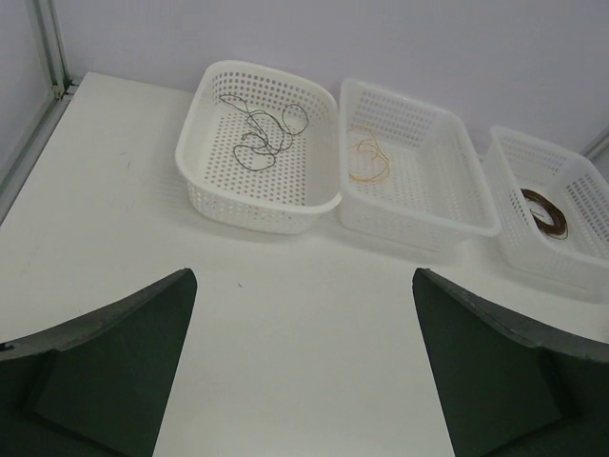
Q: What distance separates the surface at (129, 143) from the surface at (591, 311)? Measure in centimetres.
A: ~85.5 centimetres
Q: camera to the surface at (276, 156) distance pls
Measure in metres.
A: 0.678 metres or so.
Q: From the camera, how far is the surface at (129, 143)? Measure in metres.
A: Somewhere near 0.601 metres.
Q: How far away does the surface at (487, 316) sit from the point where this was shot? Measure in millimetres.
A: 94 millimetres from the camera.
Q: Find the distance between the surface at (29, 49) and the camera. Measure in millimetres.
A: Looks like 592 millimetres.
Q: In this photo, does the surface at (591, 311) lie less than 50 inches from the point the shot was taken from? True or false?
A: true
